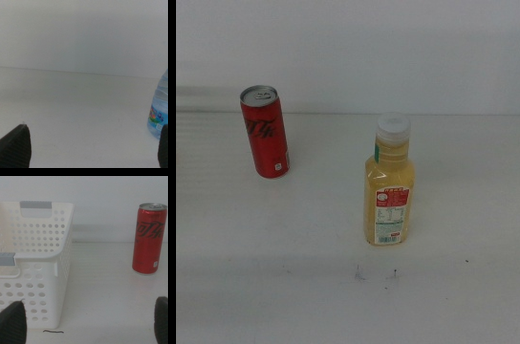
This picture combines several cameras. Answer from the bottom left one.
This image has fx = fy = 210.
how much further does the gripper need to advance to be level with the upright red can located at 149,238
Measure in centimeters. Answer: 29.9 cm
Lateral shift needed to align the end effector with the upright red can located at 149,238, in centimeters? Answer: 12.5 cm right
